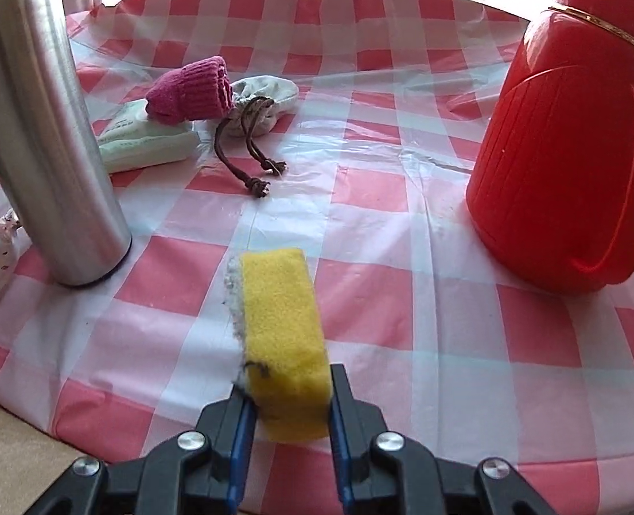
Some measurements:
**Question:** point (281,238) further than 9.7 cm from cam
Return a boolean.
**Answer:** true

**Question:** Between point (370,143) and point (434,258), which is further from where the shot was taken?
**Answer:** point (370,143)

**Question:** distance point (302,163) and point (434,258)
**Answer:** about 13.7 cm

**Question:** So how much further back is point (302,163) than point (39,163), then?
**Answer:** about 15.9 cm

